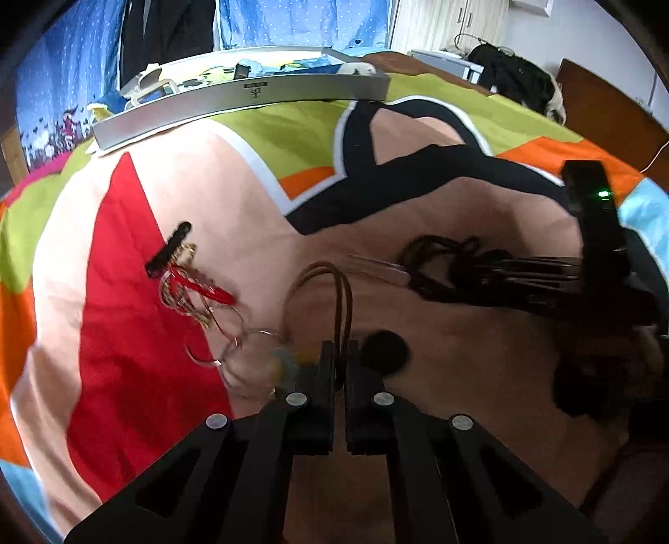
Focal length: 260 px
How far back from the lens is pixel (550, 291)? Answer in a sentence.
From the viewpoint of this photo, pixel (550, 291) is 11.7 cm away.
how far pixel (195, 244) from pixel (277, 151)
Answer in a sentence.
The distance separating pixel (195, 244) and pixel (277, 151) is roughly 10.8 cm.
How far does pixel (195, 244) lie from the point of view of this shot? Answer in a sentence.
The distance from the camera to pixel (195, 244) is 18.6 cm.
distance pixel (417, 180) and pixel (367, 106)
Answer in a sentence.
The direct distance between pixel (417, 180) and pixel (367, 106) works out to 11.3 cm.
What's the camera's distance to pixel (485, 197)? Answer in a sentence.
Pixel (485, 197) appears at a camera distance of 23.2 cm.
How far into the scene is pixel (367, 106), counting from the camera? Answer in a sentence.
In camera coordinates, pixel (367, 106) has a depth of 24.7 cm.
From the camera, how far is pixel (360, 87)? Answer in a sentence.
Measured from the camera, pixel (360, 87) is 23.1 cm away.
Is pixel (277, 151) more distant from the camera than 30 cm? Yes or no?
no
